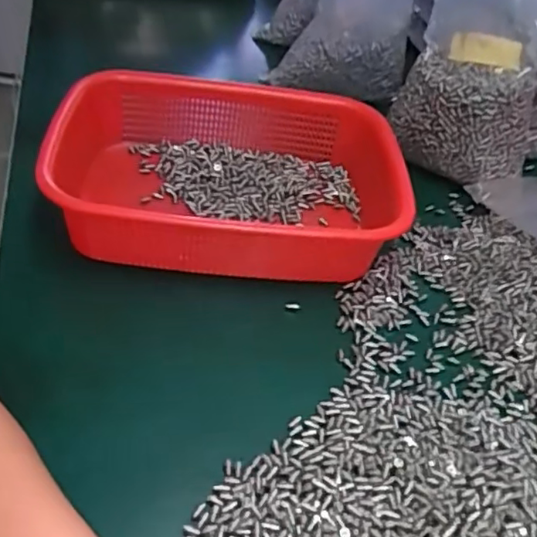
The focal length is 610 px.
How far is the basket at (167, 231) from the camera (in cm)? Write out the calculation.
Opposite edges: (38, 156), (415, 200)
True size ~ 32.6 cm
Apparent size = sqrt((415 - 38)**2 + (200 - 156)**2) = 380 px
Distance from the camera = focal length * true size / apparent size = 610 * 32.6 / 380 = 52.3 cm
